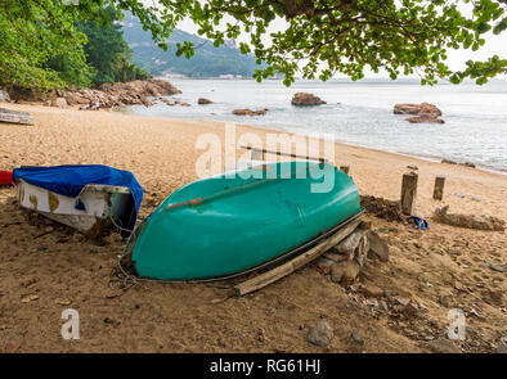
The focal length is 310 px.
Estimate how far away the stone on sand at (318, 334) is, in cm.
294.5
